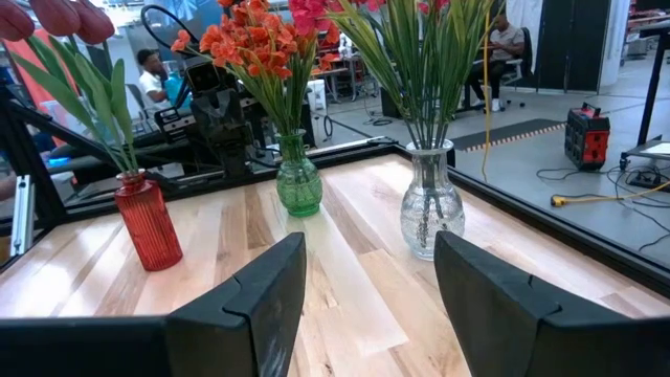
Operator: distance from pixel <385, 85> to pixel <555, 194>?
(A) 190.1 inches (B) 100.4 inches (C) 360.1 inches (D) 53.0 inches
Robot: (B) 100.4 inches
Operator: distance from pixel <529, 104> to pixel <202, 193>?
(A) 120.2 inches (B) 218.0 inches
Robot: (B) 218.0 inches
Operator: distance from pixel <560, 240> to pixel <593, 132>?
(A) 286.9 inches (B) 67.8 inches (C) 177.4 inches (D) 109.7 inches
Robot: (D) 109.7 inches
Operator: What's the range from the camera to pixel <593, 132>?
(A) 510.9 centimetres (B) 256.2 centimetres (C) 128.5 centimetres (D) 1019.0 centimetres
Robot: (B) 256.2 centimetres
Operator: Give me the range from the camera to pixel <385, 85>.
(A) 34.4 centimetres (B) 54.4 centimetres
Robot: (A) 34.4 centimetres
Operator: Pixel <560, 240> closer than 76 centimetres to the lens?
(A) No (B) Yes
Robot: (B) Yes
